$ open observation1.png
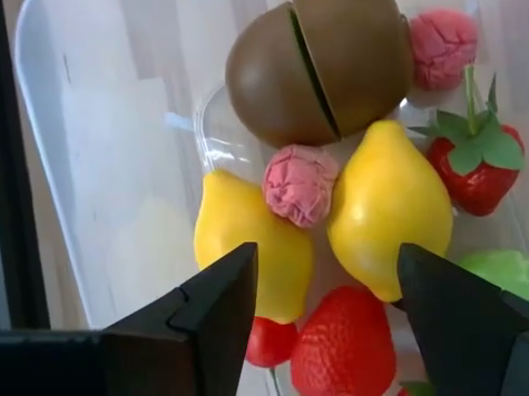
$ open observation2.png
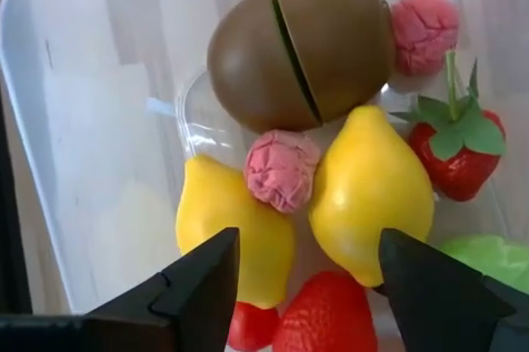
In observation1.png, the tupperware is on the left.
